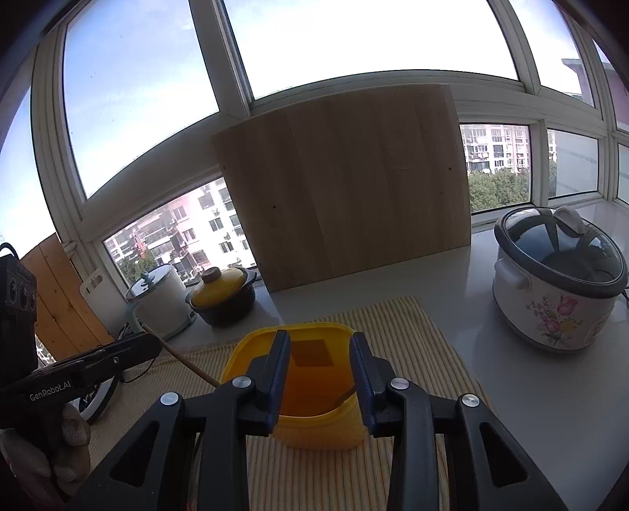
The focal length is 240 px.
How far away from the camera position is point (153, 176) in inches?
19.31

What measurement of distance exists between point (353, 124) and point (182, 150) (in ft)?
1.322

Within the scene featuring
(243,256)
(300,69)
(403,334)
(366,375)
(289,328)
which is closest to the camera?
(366,375)

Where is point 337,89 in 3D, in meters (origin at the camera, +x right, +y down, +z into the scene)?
(0.048, -0.430, 0.445)

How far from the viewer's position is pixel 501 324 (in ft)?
1.064

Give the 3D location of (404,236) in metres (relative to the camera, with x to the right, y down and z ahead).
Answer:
(0.208, -0.088, 0.541)

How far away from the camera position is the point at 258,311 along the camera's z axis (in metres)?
0.559

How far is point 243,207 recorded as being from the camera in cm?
51.3

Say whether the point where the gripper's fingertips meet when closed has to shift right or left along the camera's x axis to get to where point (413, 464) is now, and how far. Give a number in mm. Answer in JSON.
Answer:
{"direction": "right", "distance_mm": 23}

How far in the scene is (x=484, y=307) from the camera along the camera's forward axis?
1.209 ft

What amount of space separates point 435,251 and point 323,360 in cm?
43.3

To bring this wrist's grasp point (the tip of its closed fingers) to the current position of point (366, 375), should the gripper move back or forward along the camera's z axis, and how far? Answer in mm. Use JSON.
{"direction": "back", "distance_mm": 45}

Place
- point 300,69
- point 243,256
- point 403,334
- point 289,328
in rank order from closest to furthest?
point 289,328 < point 403,334 < point 300,69 < point 243,256

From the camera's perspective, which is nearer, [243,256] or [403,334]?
[403,334]

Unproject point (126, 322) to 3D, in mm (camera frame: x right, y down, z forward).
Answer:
(-690, 180, 668)

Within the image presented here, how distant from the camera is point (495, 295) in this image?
0.339 m

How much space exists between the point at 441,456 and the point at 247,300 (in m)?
0.487

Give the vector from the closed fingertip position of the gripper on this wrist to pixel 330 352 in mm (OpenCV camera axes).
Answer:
(16, 57, 147)

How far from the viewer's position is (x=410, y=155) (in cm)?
45.2

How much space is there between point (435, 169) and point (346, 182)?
0.693 feet

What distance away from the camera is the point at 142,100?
40.0 cm

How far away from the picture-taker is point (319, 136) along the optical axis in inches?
17.33

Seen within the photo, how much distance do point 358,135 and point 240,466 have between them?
52.6 centimetres

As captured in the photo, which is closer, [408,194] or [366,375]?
[366,375]

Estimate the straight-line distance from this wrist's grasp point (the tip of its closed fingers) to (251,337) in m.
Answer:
0.164

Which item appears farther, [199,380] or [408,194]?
[408,194]

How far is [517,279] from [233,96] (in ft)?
2.074
